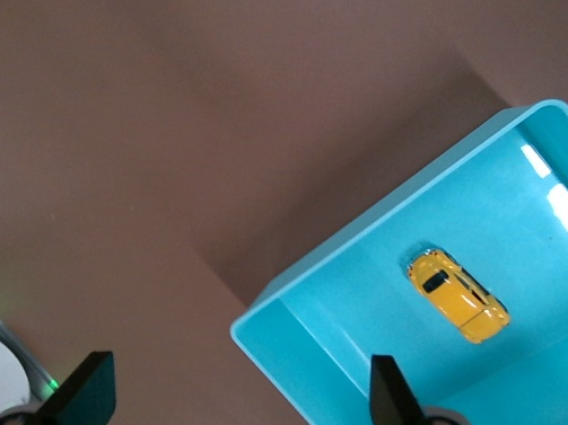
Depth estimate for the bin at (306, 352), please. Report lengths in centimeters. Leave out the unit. 46.7
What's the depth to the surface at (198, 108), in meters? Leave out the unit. 0.446
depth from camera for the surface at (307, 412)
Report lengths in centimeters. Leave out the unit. 40.6
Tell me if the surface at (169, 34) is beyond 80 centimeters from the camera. No
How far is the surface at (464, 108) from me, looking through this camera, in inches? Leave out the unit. 15.5
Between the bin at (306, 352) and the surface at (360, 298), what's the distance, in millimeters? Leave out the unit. 81
